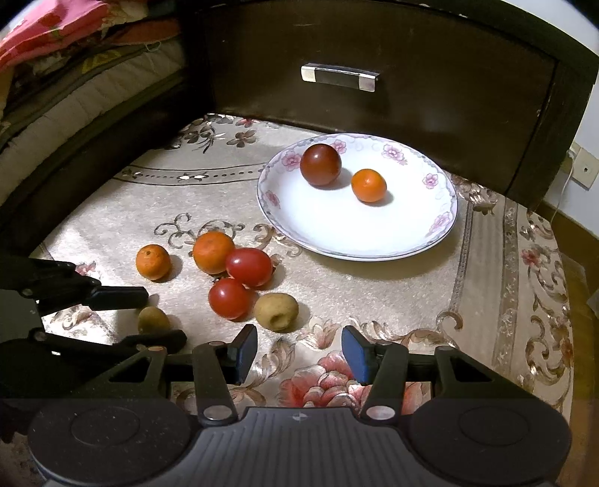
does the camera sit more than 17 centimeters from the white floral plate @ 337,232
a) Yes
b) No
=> a)
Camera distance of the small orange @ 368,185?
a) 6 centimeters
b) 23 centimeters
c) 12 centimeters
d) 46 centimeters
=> b)
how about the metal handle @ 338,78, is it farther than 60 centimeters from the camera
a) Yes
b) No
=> b)
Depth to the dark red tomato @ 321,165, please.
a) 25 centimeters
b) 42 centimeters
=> a)
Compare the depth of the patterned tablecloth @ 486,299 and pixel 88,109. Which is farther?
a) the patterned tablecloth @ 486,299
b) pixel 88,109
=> b)
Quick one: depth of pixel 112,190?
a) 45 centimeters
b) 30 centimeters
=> b)
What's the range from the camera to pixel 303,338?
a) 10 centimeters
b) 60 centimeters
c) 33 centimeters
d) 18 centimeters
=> d)
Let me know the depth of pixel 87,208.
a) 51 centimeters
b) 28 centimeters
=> b)
